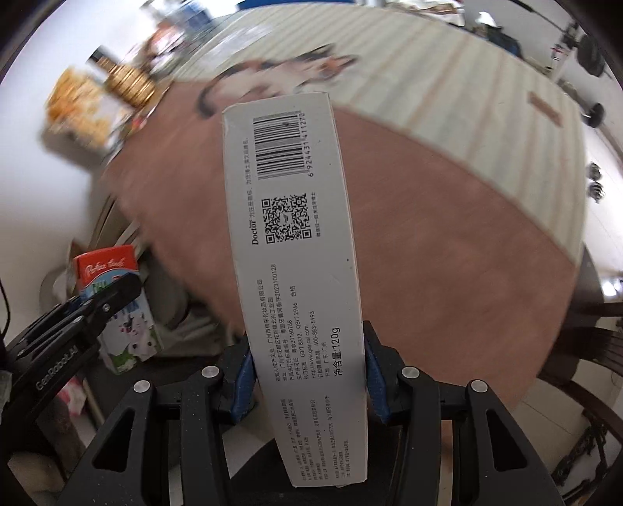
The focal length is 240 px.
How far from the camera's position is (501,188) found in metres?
0.216

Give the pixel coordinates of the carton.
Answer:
[135,331]

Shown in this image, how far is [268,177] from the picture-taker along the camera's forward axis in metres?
0.085

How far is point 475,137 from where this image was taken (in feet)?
0.769

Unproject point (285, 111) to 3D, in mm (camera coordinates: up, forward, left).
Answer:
(61, 82, 9)

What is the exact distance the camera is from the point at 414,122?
25.7cm

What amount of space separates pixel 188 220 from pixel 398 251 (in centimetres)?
28.0

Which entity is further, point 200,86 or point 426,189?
point 200,86

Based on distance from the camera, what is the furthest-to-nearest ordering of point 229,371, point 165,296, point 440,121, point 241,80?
point 165,296 > point 241,80 > point 440,121 > point 229,371

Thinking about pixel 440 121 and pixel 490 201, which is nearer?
pixel 490 201

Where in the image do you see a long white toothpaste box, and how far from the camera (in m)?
(292, 249), 0.088 m

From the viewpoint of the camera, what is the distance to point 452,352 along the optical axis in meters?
0.207

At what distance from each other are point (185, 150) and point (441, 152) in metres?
0.398

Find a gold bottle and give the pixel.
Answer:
[129, 85]

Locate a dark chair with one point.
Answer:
(600, 350)

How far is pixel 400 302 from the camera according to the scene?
23.1 centimetres

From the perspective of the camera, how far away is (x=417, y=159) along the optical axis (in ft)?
0.818

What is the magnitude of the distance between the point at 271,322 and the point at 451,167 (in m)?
0.278

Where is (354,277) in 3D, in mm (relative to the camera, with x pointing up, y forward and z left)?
(-5, 90, -17)

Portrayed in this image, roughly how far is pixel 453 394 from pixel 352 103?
0.351 m

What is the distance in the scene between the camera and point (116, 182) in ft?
1.294
